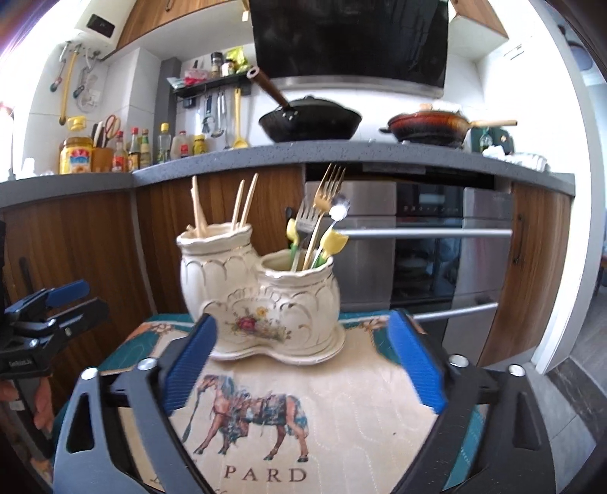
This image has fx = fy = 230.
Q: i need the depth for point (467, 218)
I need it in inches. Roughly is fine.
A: around 19 inches
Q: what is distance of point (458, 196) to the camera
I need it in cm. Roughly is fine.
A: around 47 centimetres
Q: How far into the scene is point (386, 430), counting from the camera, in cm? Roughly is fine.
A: around 14 centimetres
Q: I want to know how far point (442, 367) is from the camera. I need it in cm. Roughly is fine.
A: around 6 centimetres
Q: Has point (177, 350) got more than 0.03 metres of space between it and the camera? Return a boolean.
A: true
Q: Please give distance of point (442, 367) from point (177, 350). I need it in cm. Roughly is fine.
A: around 10 centimetres
